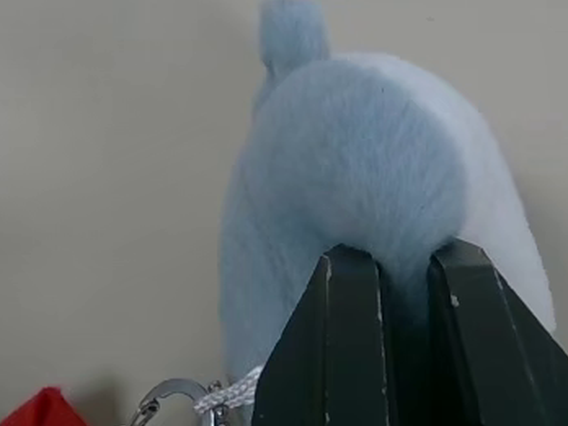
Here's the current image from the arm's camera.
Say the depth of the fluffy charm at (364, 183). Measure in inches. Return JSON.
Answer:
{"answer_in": 3.4}
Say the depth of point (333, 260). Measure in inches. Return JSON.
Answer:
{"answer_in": 3.1}
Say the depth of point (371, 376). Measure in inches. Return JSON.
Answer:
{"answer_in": 2.5}
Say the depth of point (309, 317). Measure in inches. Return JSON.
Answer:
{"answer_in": 2.8}
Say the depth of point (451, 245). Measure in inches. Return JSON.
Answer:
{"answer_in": 3.2}
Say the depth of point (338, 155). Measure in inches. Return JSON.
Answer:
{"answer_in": 3.5}
